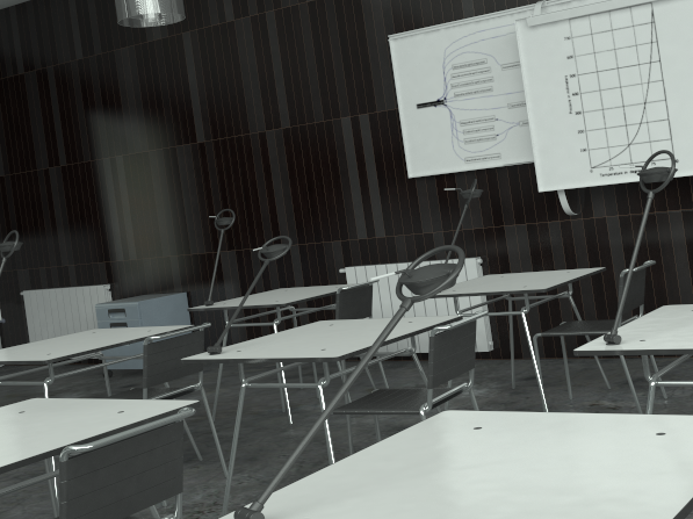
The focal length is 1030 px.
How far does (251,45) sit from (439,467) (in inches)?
245

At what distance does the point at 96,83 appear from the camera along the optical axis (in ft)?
28.4

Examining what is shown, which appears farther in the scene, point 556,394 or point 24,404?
point 556,394

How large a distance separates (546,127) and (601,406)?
188cm

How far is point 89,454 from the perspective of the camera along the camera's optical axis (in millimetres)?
2307

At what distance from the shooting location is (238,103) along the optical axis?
7836 mm

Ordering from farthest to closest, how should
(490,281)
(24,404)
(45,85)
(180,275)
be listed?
(45,85)
(180,275)
(490,281)
(24,404)

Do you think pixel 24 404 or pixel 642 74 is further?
pixel 642 74

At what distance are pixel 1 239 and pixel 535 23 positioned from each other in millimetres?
5639

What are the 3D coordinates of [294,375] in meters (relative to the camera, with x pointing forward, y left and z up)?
(7.22, 0.36, -0.80)

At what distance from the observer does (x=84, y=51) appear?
8.70 metres

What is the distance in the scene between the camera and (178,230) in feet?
27.3

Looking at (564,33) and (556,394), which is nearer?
(556,394)

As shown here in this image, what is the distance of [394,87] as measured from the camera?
7061 mm

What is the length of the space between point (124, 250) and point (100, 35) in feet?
5.97

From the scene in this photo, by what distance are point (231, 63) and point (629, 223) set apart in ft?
10.8

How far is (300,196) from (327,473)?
5.75 m

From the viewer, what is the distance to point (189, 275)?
8318 mm

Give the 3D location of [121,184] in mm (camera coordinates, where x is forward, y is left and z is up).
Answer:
(8617, 1887, 634)

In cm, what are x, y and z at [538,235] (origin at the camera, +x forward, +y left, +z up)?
(660, -123, 16)

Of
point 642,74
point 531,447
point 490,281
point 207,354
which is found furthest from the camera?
point 642,74

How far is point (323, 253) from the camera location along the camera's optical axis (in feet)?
24.8

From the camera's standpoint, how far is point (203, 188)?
812 centimetres
